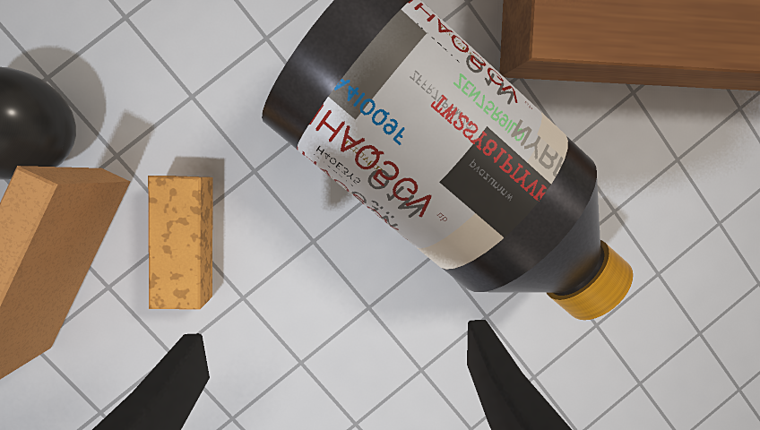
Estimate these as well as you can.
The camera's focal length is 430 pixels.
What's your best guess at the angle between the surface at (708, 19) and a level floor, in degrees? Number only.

0

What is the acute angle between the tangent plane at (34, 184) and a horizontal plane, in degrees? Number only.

0

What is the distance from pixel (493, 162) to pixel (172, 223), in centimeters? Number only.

12

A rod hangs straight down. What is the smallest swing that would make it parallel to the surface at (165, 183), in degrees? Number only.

89

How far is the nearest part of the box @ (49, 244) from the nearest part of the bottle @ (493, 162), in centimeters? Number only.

6

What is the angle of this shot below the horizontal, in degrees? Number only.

82

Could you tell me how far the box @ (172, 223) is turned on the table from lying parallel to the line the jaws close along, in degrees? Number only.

85

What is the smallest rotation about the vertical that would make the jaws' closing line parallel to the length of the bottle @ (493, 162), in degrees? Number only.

42

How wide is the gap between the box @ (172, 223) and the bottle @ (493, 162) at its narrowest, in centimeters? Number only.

3

